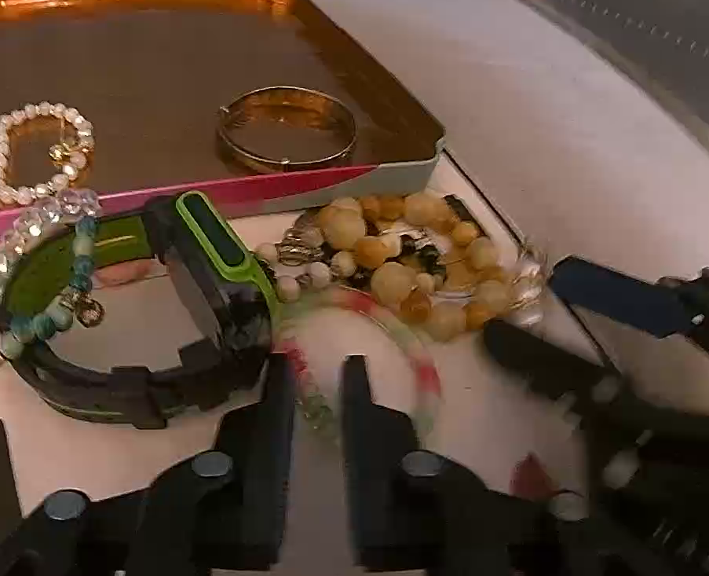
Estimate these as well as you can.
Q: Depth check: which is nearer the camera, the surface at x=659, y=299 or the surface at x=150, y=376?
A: the surface at x=150, y=376
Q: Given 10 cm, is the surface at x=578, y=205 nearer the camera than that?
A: no
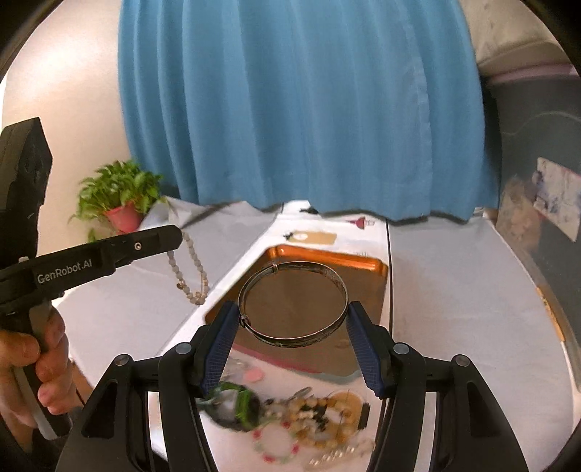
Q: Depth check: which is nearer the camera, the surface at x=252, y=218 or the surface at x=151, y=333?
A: the surface at x=151, y=333
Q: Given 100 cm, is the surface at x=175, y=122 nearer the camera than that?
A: yes
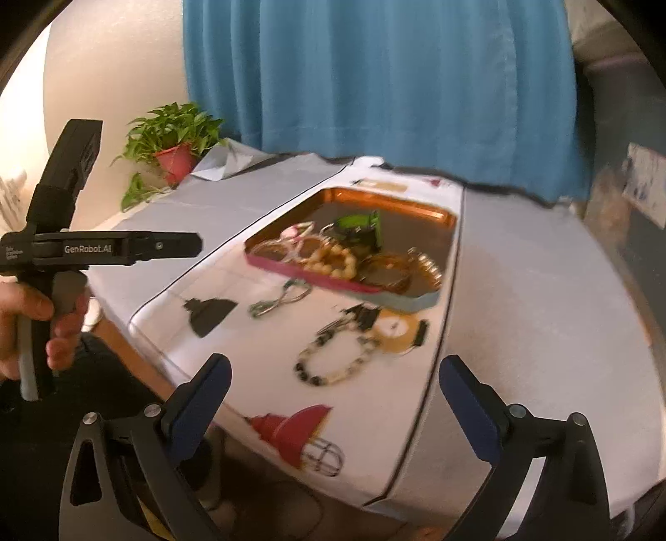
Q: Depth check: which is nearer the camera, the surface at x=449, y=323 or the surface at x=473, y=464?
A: the surface at x=473, y=464
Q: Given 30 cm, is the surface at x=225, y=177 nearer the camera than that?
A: no
